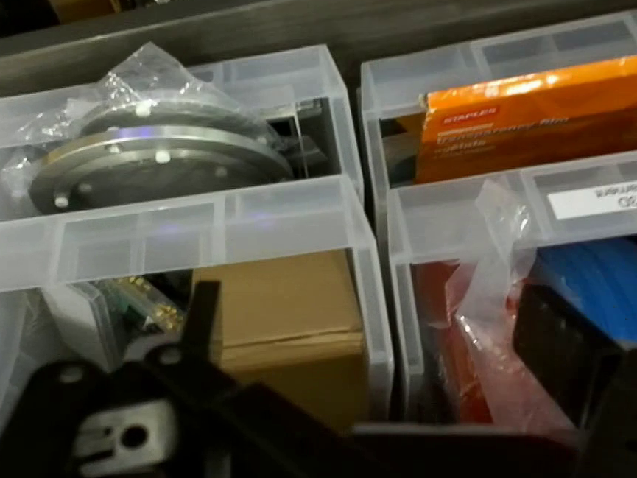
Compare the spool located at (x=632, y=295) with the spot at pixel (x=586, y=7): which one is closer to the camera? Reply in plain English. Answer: The spool located at (x=632, y=295).
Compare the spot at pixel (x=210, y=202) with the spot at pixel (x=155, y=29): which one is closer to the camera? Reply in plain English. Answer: The spot at pixel (x=210, y=202).
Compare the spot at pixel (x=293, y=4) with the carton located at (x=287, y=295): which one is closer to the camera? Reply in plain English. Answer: The carton located at (x=287, y=295).
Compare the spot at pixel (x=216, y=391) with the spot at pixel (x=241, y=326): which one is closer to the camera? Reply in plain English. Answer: The spot at pixel (x=216, y=391).
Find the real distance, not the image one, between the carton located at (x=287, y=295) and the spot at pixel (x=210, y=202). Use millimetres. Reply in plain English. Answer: Best guess: 74mm.
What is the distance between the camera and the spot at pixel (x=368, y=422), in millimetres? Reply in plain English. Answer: Roughly 366mm from the viewpoint.
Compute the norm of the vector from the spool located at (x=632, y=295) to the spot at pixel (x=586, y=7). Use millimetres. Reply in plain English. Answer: I'd say 210mm.
